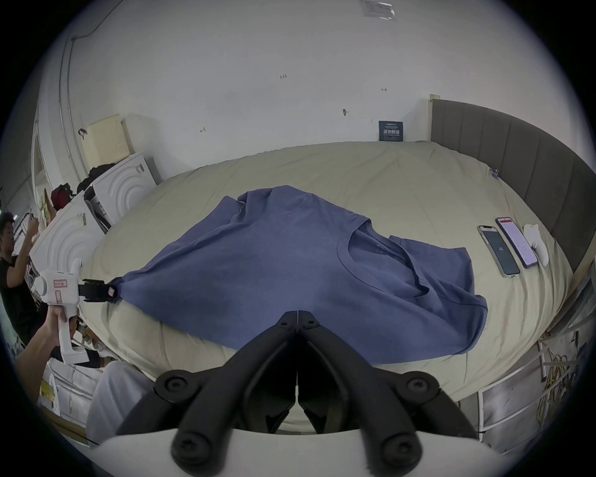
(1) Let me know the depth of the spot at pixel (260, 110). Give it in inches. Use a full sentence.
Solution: Along the camera's viewing axis, the spot at pixel (260, 110) is 36.6 inches out.
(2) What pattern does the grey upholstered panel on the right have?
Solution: It has seams running up and down that divide it into padded panels.
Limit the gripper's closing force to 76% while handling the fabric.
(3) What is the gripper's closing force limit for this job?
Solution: 76%
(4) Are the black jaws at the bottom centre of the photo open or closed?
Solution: Closed, or nearly so
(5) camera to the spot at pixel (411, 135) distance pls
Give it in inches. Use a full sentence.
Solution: In this image, the depth of the spot at pixel (411, 135) is roughly 36.4 inches.
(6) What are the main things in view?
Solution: A blue shirt, a bed with a headboard, two phones, grippers, a person, white appliances
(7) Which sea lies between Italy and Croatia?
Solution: The Adriatic Sea
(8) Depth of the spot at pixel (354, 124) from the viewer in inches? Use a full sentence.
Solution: In camera coordinates, the spot at pixel (354, 124) has a depth of 37.5 inches.
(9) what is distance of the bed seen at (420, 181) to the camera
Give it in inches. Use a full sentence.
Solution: The bed seen at (420, 181) sits 17.2 inches from the camera.
